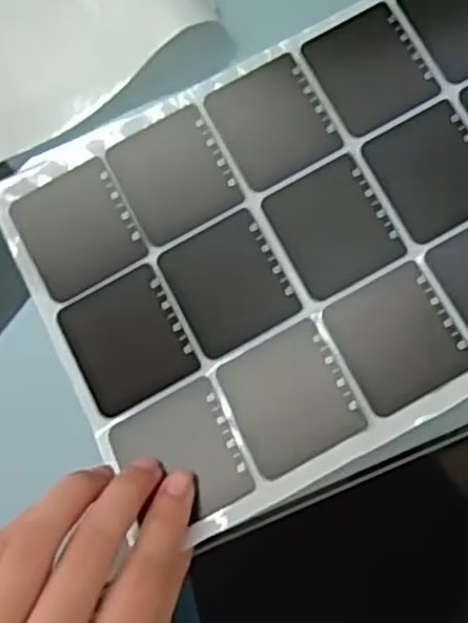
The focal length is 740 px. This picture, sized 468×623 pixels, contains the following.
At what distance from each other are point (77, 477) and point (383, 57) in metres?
0.23

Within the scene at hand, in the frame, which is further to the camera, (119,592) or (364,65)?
(364,65)

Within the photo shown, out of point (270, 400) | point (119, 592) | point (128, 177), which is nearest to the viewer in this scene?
point (119, 592)

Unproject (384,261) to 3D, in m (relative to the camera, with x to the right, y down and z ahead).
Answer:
(0.069, -0.023, 0.329)

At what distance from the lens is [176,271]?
34.7 centimetres

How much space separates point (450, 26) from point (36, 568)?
287 mm

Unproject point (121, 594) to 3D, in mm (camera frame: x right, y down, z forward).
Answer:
(-38, 98, 280)

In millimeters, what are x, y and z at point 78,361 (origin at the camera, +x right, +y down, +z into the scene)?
(-68, 21, 350)

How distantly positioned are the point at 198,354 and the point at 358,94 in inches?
5.57

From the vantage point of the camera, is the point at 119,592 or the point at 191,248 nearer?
the point at 119,592

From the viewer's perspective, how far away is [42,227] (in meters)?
0.36

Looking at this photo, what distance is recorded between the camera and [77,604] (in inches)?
10.90

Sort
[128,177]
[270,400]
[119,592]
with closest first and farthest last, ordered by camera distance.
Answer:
[119,592] → [270,400] → [128,177]

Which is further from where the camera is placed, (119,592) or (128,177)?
(128,177)

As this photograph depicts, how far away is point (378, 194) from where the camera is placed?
333mm

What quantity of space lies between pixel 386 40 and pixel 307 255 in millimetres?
112

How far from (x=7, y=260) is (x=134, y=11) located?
132mm

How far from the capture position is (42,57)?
366 mm

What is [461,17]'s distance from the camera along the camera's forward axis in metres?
0.34

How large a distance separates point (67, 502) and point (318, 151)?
182mm

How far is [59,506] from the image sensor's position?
0.947 feet

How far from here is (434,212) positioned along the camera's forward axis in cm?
32.8

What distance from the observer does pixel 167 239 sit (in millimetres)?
349
